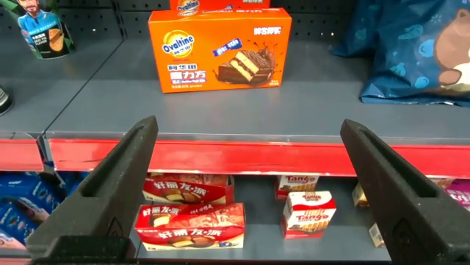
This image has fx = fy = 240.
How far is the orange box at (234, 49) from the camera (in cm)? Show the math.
True span ≈ 18.0 cm
Edge pixels: (154, 51), (286, 49)
Span in pixels = √((286 - 154)² + (51 - 49)²) = 132 px
Depth = focal length × true span / span in pixels = 240 × 18.0 / 132 = 32.7 cm
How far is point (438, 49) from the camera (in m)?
0.293
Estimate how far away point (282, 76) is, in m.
0.373
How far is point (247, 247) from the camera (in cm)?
60.5
